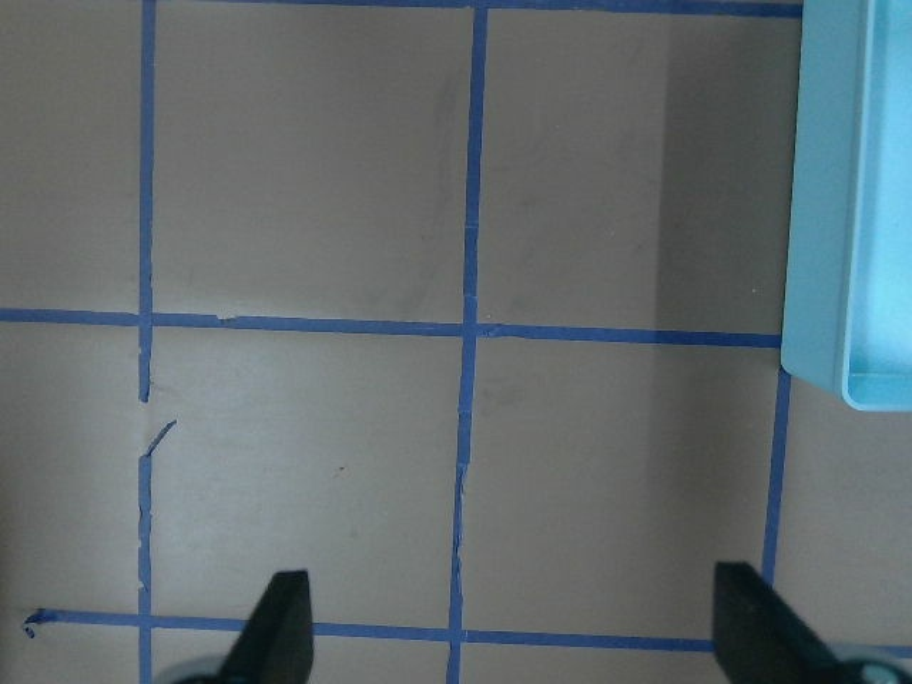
- Do you know how far the fingertips are from the turquoise bin at pixel (x=847, y=328)?
- approx. 32.9 centimeters
